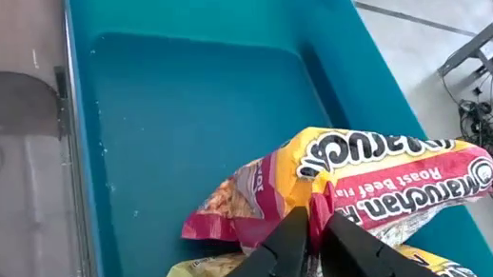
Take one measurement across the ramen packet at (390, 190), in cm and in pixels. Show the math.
Real size ≈ 13.2 cm
Edge pixels: (214, 190), (489, 190)
Size in the image = 489 − 214 = 275 px
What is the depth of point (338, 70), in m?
0.25
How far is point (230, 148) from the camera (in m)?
0.21
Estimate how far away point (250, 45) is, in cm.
25.5
